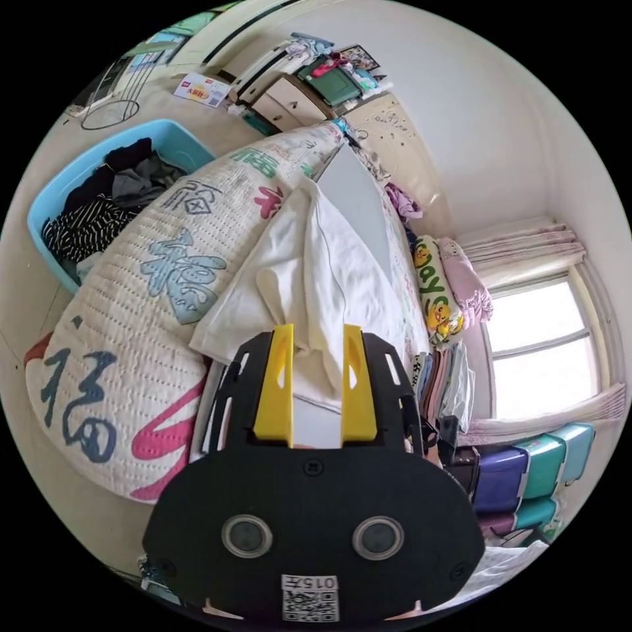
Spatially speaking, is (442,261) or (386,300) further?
(442,261)

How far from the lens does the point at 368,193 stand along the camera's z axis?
773 mm

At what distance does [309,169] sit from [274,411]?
1.784 ft

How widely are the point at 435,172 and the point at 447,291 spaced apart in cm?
139.1

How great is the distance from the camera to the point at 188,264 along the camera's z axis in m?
0.14

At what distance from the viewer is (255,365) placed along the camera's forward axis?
8.7 cm

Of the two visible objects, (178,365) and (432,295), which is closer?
(178,365)

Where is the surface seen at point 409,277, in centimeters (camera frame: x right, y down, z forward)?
(57.1, -27.8, 107.0)

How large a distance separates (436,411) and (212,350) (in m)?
0.79

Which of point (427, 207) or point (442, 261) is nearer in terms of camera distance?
point (442, 261)

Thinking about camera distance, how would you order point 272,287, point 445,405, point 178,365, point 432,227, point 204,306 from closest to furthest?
point 178,365
point 204,306
point 272,287
point 445,405
point 432,227

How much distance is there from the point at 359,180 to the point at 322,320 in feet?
2.88

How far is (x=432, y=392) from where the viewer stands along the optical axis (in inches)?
25.38

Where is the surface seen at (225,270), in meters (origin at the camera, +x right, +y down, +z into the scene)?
(-0.096, -0.052, 0.171)

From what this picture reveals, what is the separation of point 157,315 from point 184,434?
0.313ft

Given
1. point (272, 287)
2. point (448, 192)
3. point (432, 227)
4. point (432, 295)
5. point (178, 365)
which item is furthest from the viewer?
point (432, 227)

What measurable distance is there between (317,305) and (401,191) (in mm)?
2022

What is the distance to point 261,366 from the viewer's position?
0.284 feet

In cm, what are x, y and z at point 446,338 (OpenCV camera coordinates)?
(120.9, 16.5, 150.9)

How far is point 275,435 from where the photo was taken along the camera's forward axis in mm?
60

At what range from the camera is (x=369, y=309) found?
34.8 cm

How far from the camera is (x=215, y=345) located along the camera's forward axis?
0.14 meters

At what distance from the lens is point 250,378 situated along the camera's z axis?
3.17 inches
